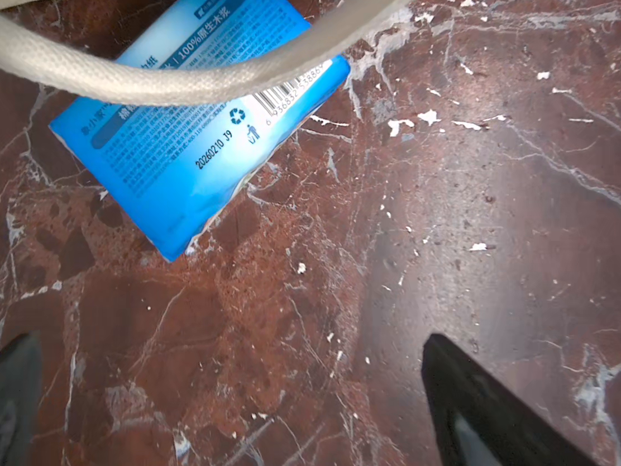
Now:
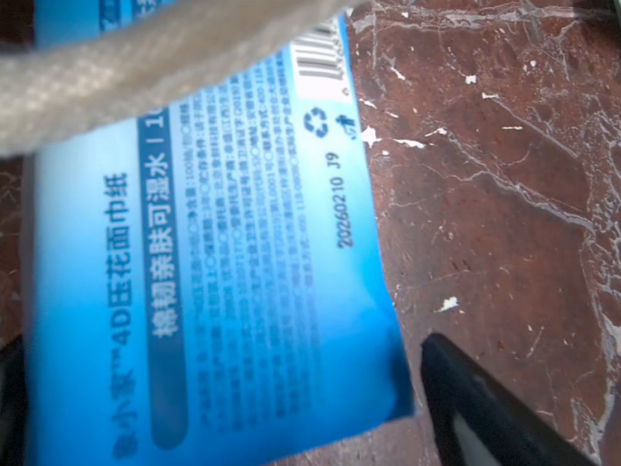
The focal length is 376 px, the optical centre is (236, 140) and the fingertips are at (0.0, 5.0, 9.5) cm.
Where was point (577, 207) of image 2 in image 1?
out of view
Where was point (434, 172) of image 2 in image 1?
[486, 149]
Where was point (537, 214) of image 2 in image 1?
[589, 196]
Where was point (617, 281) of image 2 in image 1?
out of view
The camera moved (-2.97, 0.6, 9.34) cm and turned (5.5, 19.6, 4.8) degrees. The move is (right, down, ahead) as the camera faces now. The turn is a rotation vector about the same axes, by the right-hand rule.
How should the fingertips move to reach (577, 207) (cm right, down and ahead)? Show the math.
Same point in image 1: out of view, so can't triangulate
Depth by eye ≈ 21.8 cm
Right of the camera ≈ 19.8 cm
Down from the camera ≈ 3.6 cm
Offset = (right, down, depth) - fingertips = (19.8, 3.6, 21.8) - (0.0, 5.0, 9.5) = (19.8, -1.4, 12.3) cm
If I closed now, would that point be between the fingertips? no
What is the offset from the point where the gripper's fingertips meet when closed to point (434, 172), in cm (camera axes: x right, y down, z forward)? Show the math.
Same point in image 1: (486, 149)
Lens distortion: small
With the camera's turn undone = (486, 149) rotated by (-5.5, -19.6, -4.8) degrees = (332, 169)
Parallax in x = 332 - 434 = -102 px
Pixels from centre = 332 - 236 = 96 px
Depth = (focal length * move right - pixels from centre * move ahead) / parallax = (376 * (-2.97) - 96 * 9.34) / (-102) = (-1116.72 - 896.64) / (-102) = -2013.36 / (-102) = 19.7 cm
Right of the camera = (x - centre x) * depth / focal length = (434 - 236) * 19.7 / 376 = 10.4 cm
Down from the camera = (y - centre y) * depth / focal length = (172 - 140) * 19.7 / 376 = 1.7 cm
Offset = (right, down, depth) - fingertips = (10.4, 1.7, 19.7) - (0.0, 5.0, 9.5) = (10.4, -3.3, 10.2) cm
If I closed now, would that point be between the fingertips? no
